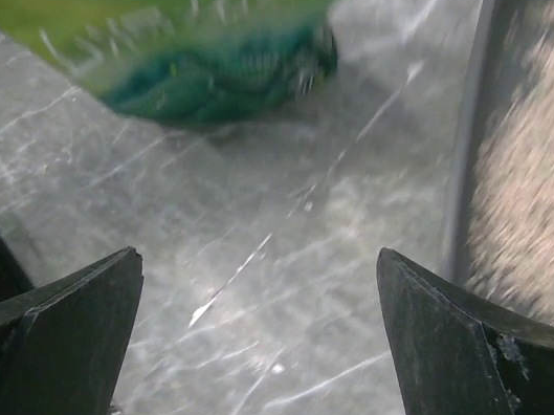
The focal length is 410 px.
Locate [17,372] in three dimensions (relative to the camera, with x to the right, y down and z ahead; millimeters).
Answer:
(-50, 32, 78)

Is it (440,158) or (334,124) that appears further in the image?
(334,124)

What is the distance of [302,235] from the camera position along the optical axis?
371mm

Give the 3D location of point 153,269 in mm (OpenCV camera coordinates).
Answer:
(-121, 61, 402)

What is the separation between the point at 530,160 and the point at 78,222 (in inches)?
17.18

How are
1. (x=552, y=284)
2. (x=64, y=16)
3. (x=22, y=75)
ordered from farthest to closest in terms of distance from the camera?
1. (x=22, y=75)
2. (x=552, y=284)
3. (x=64, y=16)

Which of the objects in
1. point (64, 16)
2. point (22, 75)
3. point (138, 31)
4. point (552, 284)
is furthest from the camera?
point (22, 75)

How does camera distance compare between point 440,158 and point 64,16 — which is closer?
point 64,16

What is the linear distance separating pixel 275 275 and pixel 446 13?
0.295m

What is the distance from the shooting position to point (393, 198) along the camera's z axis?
1.173 ft

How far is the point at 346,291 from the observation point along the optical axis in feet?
1.138

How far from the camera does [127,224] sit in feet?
1.390

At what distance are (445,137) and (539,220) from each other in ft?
0.328

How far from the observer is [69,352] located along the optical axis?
97 mm

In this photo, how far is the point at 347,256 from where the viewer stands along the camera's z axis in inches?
13.97

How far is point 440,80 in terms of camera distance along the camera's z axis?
1.230 feet

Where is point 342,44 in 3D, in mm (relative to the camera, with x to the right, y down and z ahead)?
(66, -163, 412)

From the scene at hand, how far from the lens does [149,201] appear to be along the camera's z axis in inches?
16.69

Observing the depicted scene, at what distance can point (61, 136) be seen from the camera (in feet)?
1.581

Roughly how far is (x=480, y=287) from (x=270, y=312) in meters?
0.170

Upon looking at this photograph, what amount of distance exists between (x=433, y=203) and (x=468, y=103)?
87 millimetres

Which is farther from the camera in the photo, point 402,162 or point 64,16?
point 402,162
